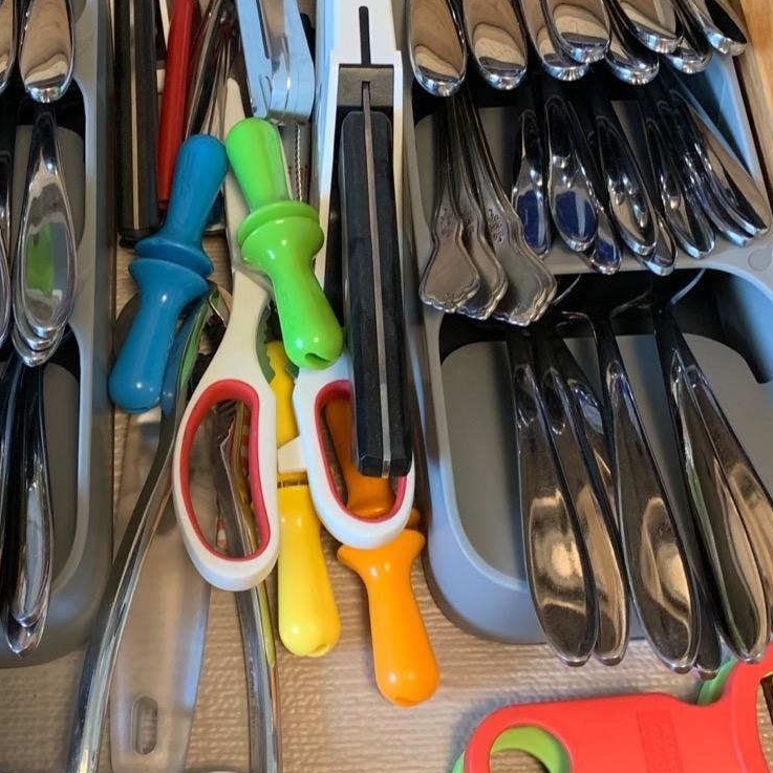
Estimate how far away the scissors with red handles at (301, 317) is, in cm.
50.0
